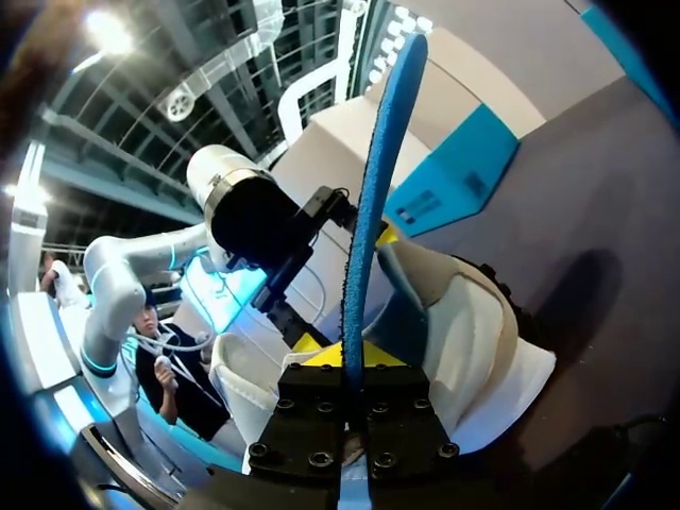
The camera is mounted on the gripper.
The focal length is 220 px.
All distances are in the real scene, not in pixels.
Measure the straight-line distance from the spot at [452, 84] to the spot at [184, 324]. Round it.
370 centimetres
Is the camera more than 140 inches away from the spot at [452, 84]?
No
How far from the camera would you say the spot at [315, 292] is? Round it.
200 centimetres
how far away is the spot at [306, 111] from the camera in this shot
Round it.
508 centimetres
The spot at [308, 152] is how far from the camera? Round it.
173 centimetres
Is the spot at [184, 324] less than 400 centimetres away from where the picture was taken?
Yes
